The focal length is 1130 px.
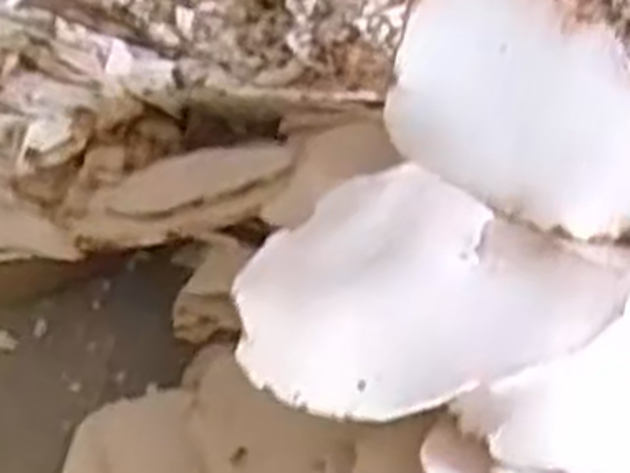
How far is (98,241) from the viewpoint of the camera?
0.648m

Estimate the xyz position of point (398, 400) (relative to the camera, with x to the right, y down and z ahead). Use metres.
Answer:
(0.037, 0.072, 0.494)

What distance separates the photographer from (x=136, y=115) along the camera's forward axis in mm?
790

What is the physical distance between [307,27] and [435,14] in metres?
0.386

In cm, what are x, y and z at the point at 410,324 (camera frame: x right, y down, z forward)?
(4.4, 4.0, 51.7)

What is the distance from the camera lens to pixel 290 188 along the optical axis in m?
0.633

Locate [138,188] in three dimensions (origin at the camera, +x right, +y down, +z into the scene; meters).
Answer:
(-0.112, -0.031, 0.736)

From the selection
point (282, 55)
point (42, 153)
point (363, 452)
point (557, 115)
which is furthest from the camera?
point (282, 55)

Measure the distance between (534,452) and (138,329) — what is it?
0.330 m

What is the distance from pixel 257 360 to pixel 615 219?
0.206 m

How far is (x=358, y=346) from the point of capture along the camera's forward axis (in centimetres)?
50.9

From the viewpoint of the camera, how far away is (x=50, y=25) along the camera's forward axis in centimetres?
80.4

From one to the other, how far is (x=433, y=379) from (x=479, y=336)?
31 millimetres

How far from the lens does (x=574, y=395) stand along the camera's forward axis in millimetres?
488

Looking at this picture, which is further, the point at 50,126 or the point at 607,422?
the point at 50,126

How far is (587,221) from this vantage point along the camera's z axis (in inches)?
22.80

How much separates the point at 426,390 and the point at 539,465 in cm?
6.0

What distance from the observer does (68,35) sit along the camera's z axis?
31.74 inches

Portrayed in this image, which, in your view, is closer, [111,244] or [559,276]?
[559,276]

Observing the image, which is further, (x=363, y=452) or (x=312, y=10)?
(x=312, y=10)

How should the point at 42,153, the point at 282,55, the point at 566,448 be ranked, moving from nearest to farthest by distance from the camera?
the point at 566,448
the point at 42,153
the point at 282,55

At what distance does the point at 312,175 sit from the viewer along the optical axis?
638 millimetres
